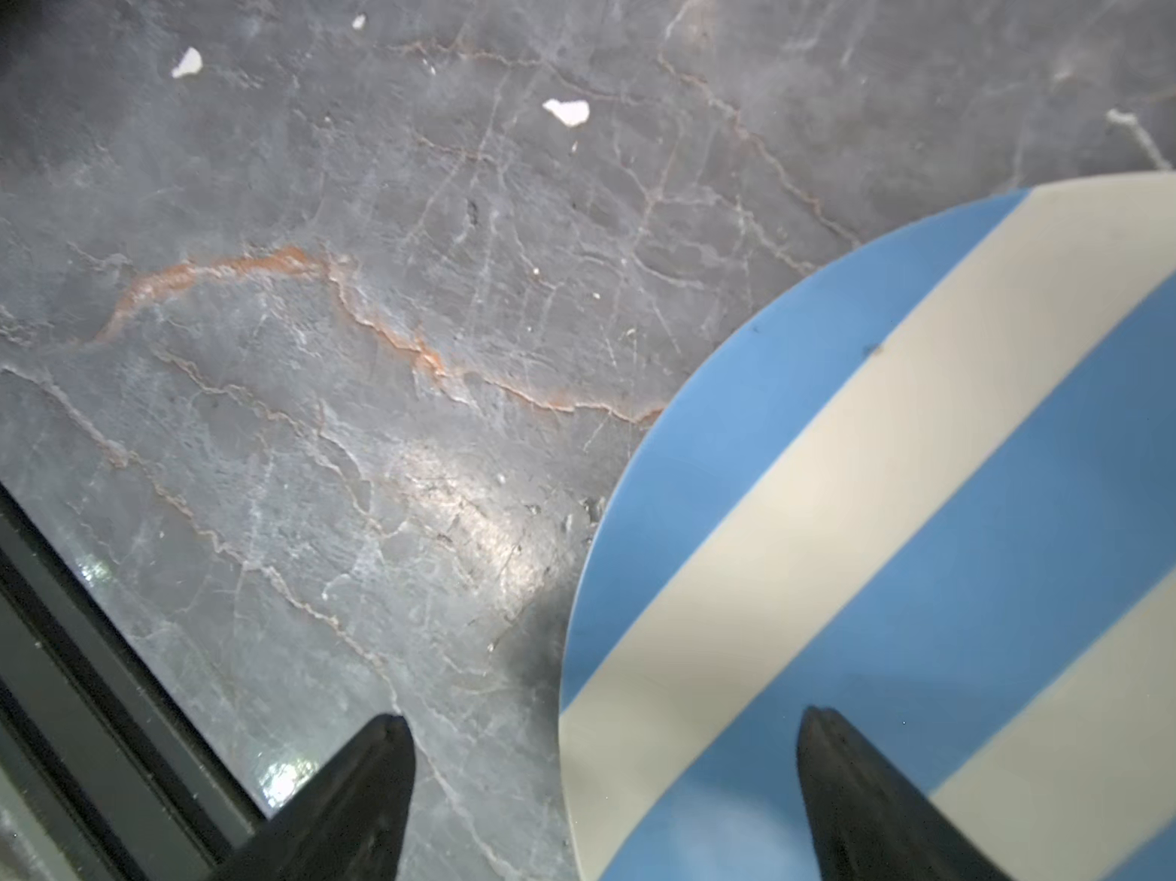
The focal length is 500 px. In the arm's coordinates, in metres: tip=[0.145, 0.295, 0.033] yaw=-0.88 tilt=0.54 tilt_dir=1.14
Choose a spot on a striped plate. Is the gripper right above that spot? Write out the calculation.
Striped plate: pixel (973, 515)
Going straight down, the gripper lands at: (623, 680)
Gap right in the image ≈ 0.072 m
Gap up in the image ≈ 0.038 m
Image right, in the arm's axes = (cos(yaw), sin(yaw)) = (cos(-0.88), sin(-0.88)) = (0.637, -0.771)
Image up, in the arm's axes = (-sin(yaw), cos(yaw)) = (0.771, 0.637)
Move = gap right × image right + gap up × image up = 0.072 × (0.637, -0.771) + 0.038 × (0.771, 0.637) = (0.075, -0.031) m
New position = tip + move = (0.145, 0.295) + (0.075, -0.031) = (0.220, 0.264) m
Distance to move = √(0.075² + (-0.031)²) = 0.081 m
Lined up (within 0.02 m)? 0.081 ≥ 0.02, so no
